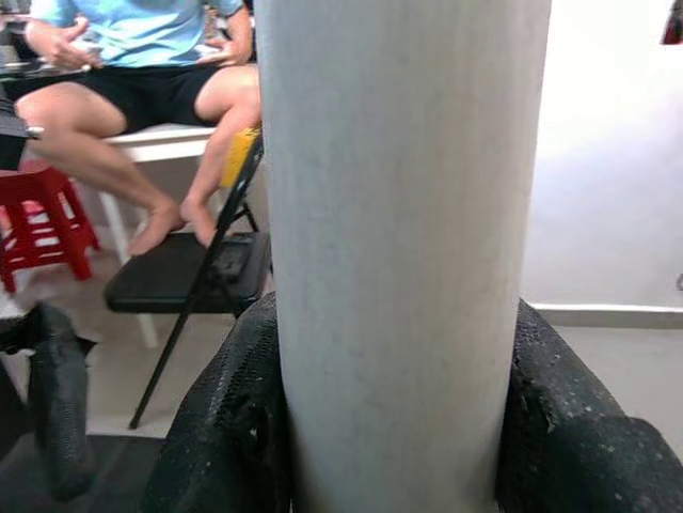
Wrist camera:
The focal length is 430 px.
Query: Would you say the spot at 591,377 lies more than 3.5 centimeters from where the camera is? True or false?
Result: true
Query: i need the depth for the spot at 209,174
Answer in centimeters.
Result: 100.7 centimeters
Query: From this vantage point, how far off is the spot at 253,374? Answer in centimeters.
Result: 6.3 centimeters
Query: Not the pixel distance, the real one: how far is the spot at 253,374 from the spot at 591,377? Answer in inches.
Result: 1.9 inches
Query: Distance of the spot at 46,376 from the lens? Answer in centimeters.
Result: 17.1 centimeters
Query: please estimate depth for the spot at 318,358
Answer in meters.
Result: 0.056 meters
